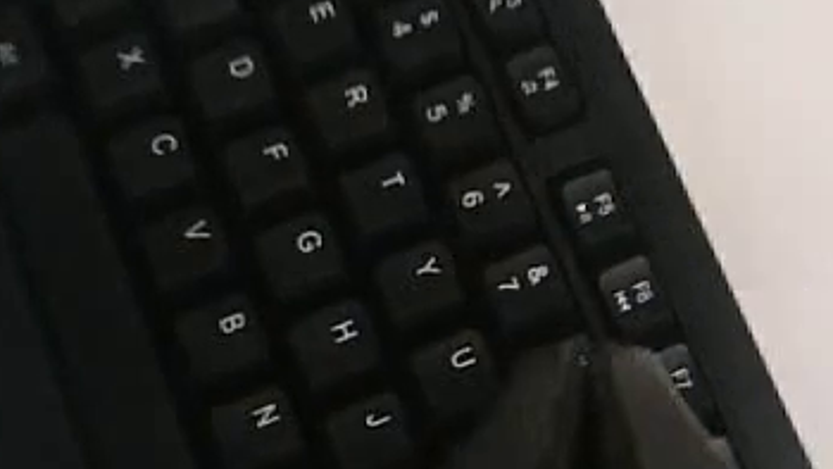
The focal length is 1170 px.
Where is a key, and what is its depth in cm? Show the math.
Position in the image: (332, 344)
Endpoints: (299, 363), (372, 329)
Size in pixels = √((372 − 299)² + (363 − 329)²) = 81 px
True size ≈ 1.5 cm
Distance = focal length × true size / size in pixels = 1170 × 1.5 / 81 = 21.7 cm
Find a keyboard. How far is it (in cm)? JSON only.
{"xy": [265, 129], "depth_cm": 23.1}
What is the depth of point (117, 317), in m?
0.22
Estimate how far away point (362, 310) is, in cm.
22.5
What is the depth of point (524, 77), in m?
0.24
